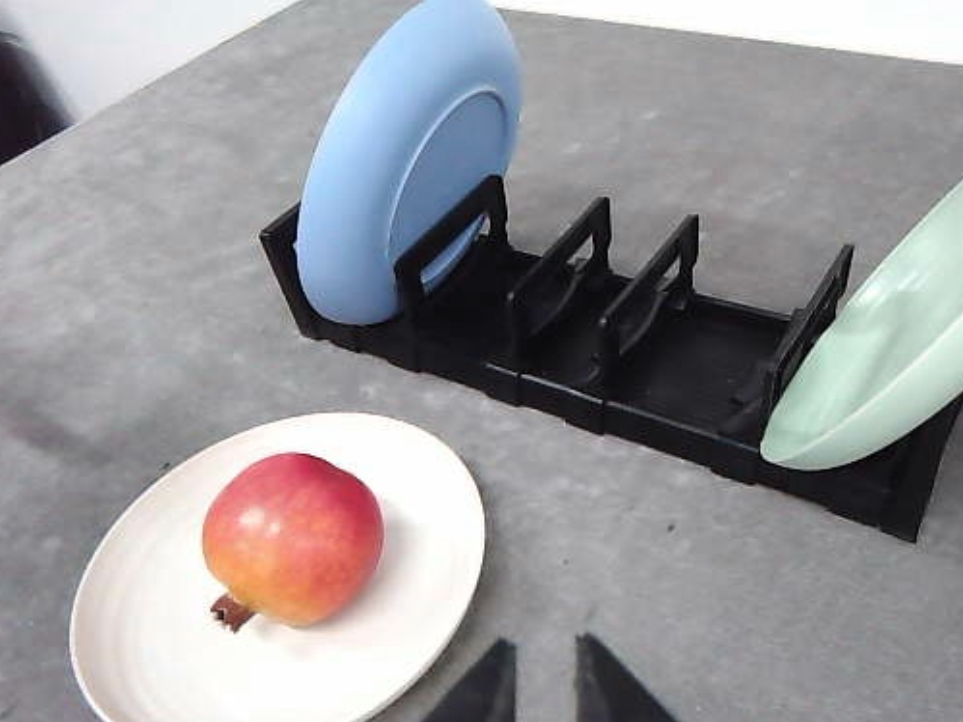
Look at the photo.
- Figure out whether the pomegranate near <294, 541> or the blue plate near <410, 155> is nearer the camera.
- the pomegranate
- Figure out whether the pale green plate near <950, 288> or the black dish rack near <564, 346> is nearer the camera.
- the pale green plate
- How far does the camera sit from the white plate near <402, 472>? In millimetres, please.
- about 472 millimetres
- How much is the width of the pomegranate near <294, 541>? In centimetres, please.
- about 8.0 centimetres
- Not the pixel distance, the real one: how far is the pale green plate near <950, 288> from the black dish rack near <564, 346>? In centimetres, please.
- about 21.0 centimetres
